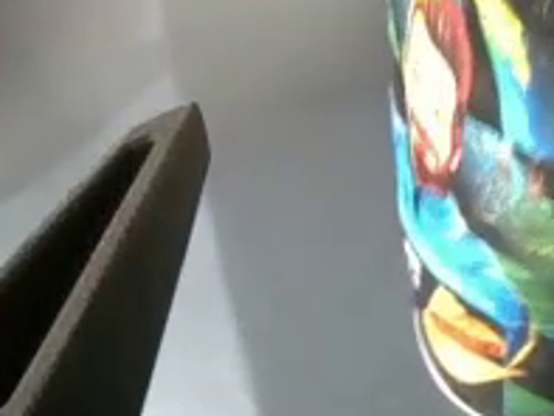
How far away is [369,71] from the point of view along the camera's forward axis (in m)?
0.318

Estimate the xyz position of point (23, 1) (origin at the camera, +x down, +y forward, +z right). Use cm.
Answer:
(-8.1, 38.5, -9.4)

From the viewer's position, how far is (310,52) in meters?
0.331

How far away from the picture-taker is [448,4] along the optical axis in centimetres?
11.9

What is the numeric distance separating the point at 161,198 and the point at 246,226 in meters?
0.175

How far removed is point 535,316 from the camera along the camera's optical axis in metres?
0.163

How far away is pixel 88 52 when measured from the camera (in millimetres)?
357

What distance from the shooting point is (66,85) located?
13.71 inches

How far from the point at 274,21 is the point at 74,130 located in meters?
0.079

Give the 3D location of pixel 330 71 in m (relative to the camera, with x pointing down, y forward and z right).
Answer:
(-0.047, 0.322, 0.019)

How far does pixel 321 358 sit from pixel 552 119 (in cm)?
14.5

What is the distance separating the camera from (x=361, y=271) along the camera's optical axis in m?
0.269

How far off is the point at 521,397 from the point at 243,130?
0.154 meters

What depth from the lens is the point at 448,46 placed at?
125 millimetres

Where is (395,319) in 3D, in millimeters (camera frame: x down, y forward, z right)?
(31, 257, 33)

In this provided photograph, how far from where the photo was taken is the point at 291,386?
253 millimetres
